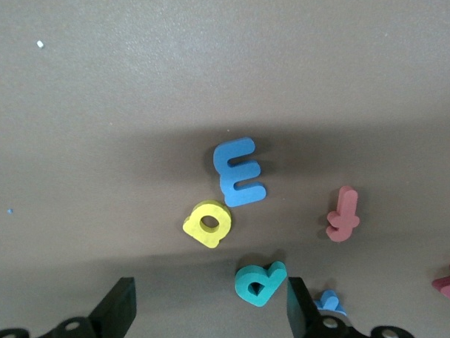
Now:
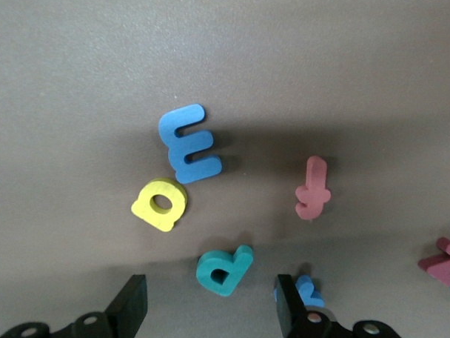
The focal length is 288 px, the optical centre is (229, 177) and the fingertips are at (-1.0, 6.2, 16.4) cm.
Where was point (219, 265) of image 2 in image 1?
[256, 278]
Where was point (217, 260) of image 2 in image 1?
[255, 274]
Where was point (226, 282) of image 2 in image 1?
[261, 293]
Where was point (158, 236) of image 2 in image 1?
[203, 250]
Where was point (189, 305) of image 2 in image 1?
[225, 313]
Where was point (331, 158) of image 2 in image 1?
[361, 188]
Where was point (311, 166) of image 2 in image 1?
[344, 195]
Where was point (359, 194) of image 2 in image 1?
[384, 220]
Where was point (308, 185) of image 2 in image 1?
[339, 211]
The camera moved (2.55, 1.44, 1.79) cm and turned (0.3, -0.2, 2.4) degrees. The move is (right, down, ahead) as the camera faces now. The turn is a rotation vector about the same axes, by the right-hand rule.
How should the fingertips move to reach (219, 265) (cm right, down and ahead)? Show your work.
In image 1: (256, 278)
Lens distortion: small
With the camera's turn undone = (256, 278) rotated by (-0.3, 0.2, -2.4) degrees = (261, 278)
Disparity in x = 261 − 219 = 42 px
Pixels from centre = 261 − 229 = 32 px
Depth = (focal length × move right − pixels from centre × move ahead) / disparity = (288 × 2.55 − 32 × 1.79) / 42 = (734.4 − 57.28) / 42 = 677.12 / 42 = 16.1 cm
Right of the camera = (x − centre x) × depth / focal length = (219 − 229) × 16.1 / 288 = -0.6 cm
Down from the camera = (y − centre y) × depth / focal length = (265 − 177) × 16.1 / 288 = 4.9 cm
Offset = (right, down, depth) − fingertips = (-0.6, 4.9, 16.1) − (-1.0, 6.2, 16.4) = (0.4, -1.3, -0.3) cm
If I closed now, would that point be between the fingertips? maybe
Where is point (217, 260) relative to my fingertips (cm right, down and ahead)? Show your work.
In image 1: (255, 274)
Lens distortion: small
With the camera's turn undone = (255, 274) rotated by (-0.3, 0.2, -2.4) degrees = (260, 275)
Disparity in x = 260 − 217 = 43 px
Pixels from centre = 260 − 229 = 31 px
Depth = (focal length × move right − pixels from centre × move ahead) / disparity = (288 × 2.55 − 31 × 1.79) / 43 = (734.4 − 55.49) / 43 = 678.91 / 43 = 15.8 cm
Right of the camera = (x − centre x) × depth / focal length = (217 − 229) × 15.8 / 288 = -0.7 cm
Down from the camera = (y − centre y) × depth / focal length = (260 − 177) × 15.8 / 288 = 4.6 cm
Offset = (right, down, depth) − fingertips = (-0.7, 4.6, 15.8) − (-1.0, 6.2, 16.4) = (0.3, -1.6, -0.6) cm
If I closed now, would that point be between the fingertips? maybe
